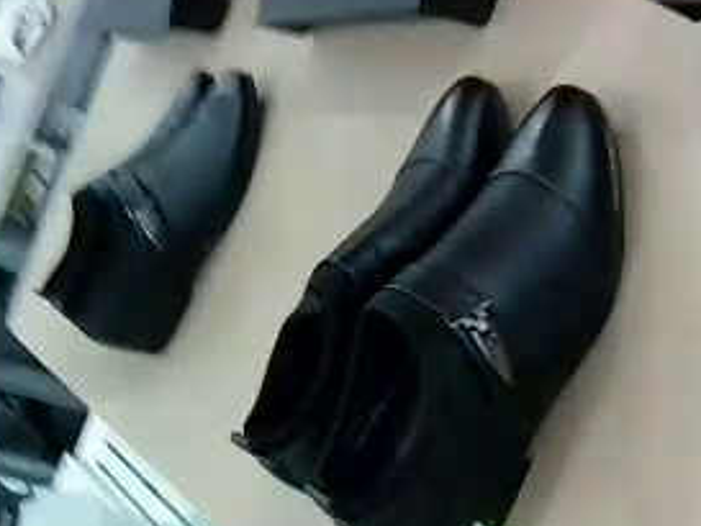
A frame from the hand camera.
farther target (the surface at (555, 39), the surface at (545, 242)): the surface at (555, 39)
the surface at (645, 352) distance from viewpoint: 18 inches
sensor-to-surface at (286, 3) distance: 28 inches
lens-to-surface at (3, 496) distance: 39 inches
lens-to-surface at (252, 447) distance: 20 inches
the surface at (640, 73) camera distance: 20 inches
true distance the surface at (640, 73) to the surface at (286, 3): 12 inches
